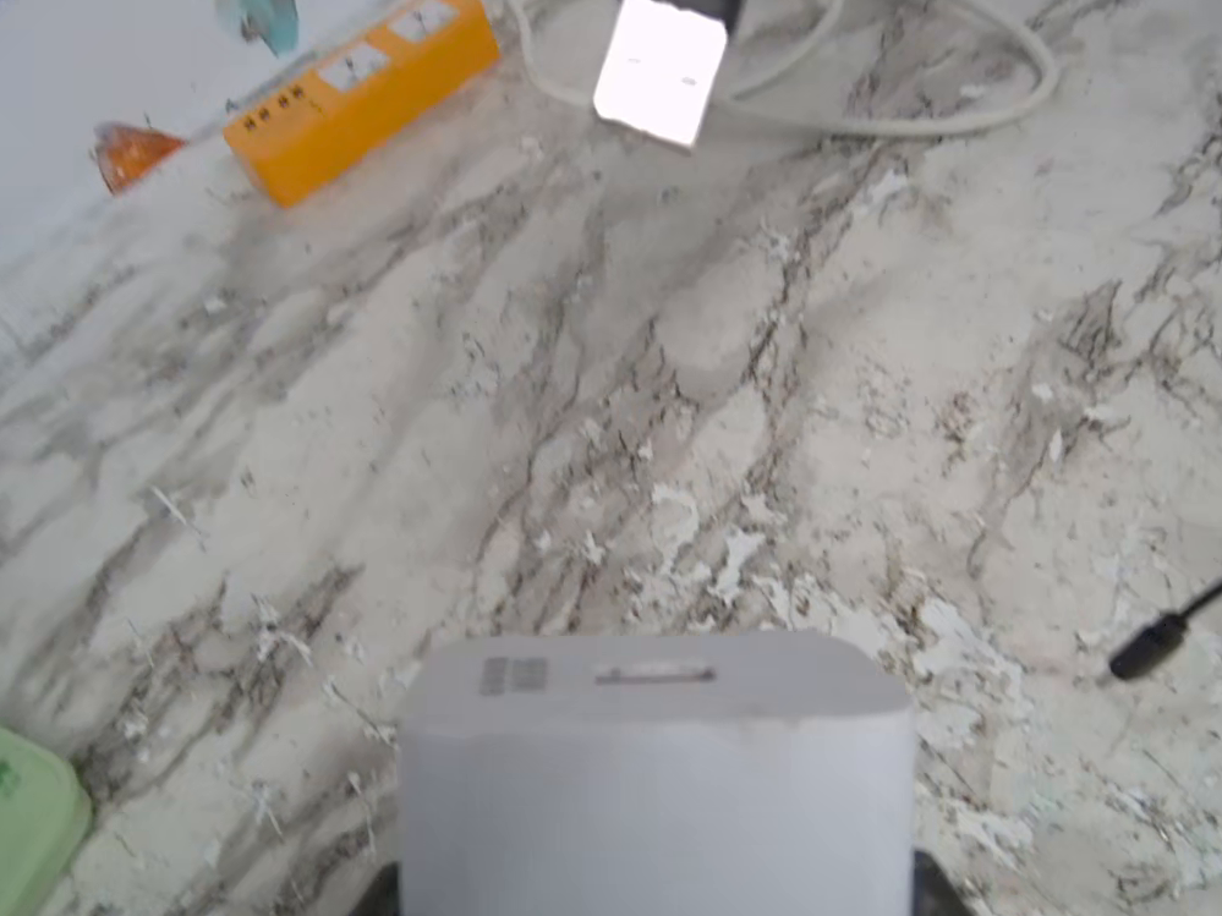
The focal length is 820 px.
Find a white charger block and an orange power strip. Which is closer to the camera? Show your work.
White charger block: at (658, 800), depth ≈ 7.0 cm
Orange power strip: at (389, 77), depth ≈ 45.8 cm
Compare the depths: 7.0 < 45.8
Answer: white charger block
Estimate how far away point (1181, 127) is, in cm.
36.7
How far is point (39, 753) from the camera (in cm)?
27.3
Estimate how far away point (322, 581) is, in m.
0.311
